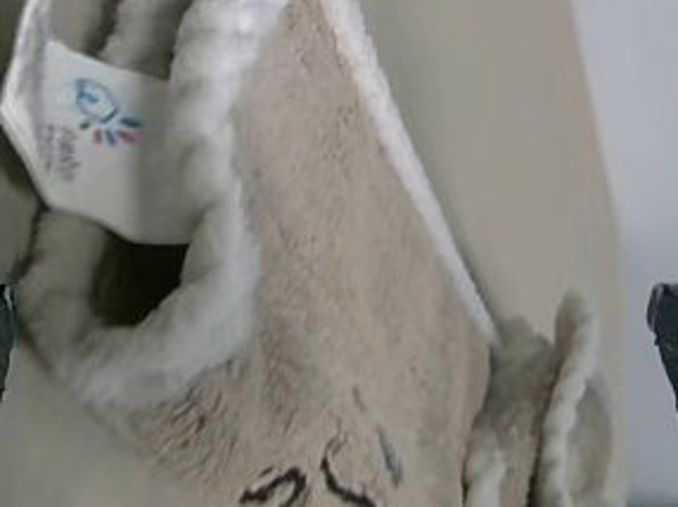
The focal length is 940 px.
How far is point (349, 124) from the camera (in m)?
0.164
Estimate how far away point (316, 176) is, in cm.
14.6
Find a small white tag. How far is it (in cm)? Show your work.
Location: (79, 117)
Endpoints: (15, 41), (185, 232)
Span in the image = sqrt((185 - 15)^2 + (232 - 41)^2) = 256 px
Real span ≈ 2.8 cm
Distance = focal length * real span / span in the image = 940 * 2.8 / 256 = 10.3 cm
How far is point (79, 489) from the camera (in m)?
0.110
